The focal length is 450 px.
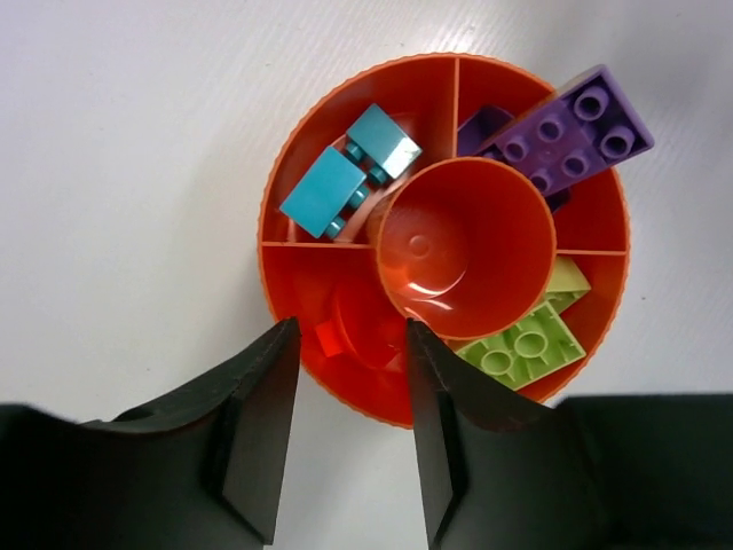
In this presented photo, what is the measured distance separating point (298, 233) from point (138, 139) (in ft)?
0.424

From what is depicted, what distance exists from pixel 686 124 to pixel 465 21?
15.1 centimetres

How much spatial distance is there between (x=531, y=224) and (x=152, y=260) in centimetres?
20.8

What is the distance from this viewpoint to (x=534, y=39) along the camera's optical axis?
0.264 meters

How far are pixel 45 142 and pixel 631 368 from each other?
0.376 m

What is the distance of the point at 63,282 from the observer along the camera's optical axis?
256mm

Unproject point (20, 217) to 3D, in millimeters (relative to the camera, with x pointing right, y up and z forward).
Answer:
(-198, 33, 251)

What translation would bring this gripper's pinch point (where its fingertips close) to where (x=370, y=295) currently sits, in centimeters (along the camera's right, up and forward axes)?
(0.7, 0.9, 6.7)

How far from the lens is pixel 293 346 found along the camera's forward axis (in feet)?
0.480

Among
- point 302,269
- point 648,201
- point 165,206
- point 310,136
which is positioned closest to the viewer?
point 310,136

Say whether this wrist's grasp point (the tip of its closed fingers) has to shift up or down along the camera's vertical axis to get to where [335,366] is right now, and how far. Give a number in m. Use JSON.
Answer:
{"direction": "down", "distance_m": 0.021}

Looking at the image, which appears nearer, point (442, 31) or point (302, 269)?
point (302, 269)

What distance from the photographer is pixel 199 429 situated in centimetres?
7.0

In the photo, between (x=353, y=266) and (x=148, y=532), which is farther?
(x=353, y=266)

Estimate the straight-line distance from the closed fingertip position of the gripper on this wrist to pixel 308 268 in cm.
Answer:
6.4

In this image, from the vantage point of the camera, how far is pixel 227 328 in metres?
0.265

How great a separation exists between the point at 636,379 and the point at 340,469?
196mm

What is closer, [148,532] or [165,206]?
[148,532]

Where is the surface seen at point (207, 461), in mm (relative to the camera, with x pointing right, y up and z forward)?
(-27, -31, 74)

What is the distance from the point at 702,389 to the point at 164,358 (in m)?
0.340

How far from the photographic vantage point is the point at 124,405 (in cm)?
26.4

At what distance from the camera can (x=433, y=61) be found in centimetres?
17.1

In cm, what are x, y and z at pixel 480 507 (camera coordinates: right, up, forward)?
(1.5, -3.3, 6.3)

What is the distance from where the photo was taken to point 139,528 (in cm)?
5.8

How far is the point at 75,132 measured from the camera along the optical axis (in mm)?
250

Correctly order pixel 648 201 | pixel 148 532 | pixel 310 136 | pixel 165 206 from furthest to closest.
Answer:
1. pixel 648 201
2. pixel 165 206
3. pixel 310 136
4. pixel 148 532

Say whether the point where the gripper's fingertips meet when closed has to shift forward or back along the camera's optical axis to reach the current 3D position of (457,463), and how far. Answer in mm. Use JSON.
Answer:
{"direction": "back", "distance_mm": 77}
